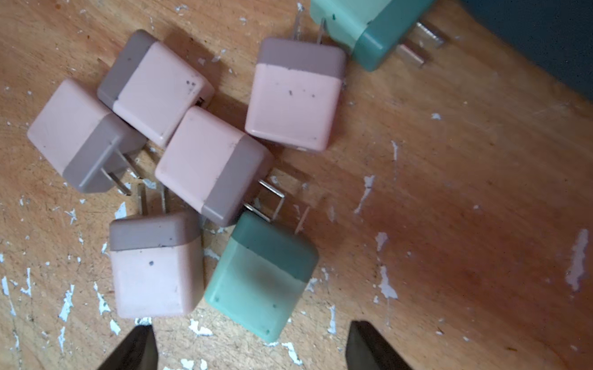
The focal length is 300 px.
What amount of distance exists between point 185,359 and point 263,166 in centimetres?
11.3

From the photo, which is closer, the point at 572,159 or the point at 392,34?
the point at 392,34

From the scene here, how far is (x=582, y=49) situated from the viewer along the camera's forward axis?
135mm

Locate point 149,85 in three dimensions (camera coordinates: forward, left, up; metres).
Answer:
(0.141, 0.075, 0.047)

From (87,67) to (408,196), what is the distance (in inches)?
7.79

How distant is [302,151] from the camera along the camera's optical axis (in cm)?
16.7

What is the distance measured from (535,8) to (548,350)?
0.147m

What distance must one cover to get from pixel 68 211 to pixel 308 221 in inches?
5.64

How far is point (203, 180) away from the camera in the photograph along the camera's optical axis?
0.142m

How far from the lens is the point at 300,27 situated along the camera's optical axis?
0.167 meters

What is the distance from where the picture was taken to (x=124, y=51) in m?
0.139

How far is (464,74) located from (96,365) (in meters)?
0.254

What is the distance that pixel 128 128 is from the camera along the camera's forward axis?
146 mm

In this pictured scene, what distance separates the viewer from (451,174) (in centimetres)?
16.9

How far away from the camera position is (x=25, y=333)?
164 mm

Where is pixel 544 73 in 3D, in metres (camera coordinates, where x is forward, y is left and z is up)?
(0.169, -0.122, 0.053)

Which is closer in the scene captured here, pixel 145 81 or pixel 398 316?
pixel 145 81

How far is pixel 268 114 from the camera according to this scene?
0.466ft

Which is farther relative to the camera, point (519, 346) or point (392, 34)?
point (519, 346)

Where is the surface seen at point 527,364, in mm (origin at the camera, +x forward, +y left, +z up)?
(171, -110, -81)

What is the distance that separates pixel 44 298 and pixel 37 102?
0.113 m
